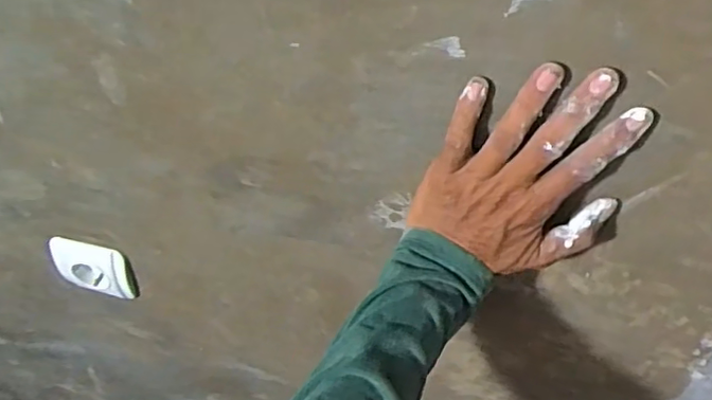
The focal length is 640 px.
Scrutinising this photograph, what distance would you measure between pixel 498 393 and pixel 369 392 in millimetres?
302

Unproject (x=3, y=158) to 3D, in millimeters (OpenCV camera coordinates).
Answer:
(-301, -36, 544)

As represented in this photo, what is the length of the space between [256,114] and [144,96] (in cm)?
8.4

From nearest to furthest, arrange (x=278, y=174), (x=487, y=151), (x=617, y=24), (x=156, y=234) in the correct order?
1. (x=617, y=24)
2. (x=487, y=151)
3. (x=278, y=174)
4. (x=156, y=234)

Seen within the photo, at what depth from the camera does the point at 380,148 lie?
1.511 ft

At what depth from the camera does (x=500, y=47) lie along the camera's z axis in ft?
1.242

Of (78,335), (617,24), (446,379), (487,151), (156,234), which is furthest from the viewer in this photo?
(78,335)

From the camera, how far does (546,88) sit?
14.90 inches

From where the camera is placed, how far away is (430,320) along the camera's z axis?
1.419 feet

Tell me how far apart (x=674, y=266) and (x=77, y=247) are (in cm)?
52.5

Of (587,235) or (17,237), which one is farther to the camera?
(17,237)

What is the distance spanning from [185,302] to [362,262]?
21.0cm

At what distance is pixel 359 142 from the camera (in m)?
0.463

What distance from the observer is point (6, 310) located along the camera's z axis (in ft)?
2.378

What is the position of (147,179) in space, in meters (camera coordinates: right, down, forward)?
(-0.173, -0.017, 0.527)

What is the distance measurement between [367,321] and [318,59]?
174mm

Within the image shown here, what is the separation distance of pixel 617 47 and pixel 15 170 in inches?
19.46

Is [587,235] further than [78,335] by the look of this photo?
No

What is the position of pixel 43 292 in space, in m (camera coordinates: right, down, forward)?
(-0.347, 0.103, 0.706)

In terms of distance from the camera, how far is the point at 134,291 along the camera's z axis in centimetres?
64.8

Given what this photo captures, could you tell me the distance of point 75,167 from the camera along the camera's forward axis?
54.1 cm

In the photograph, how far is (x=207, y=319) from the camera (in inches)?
26.05

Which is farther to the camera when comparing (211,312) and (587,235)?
(211,312)
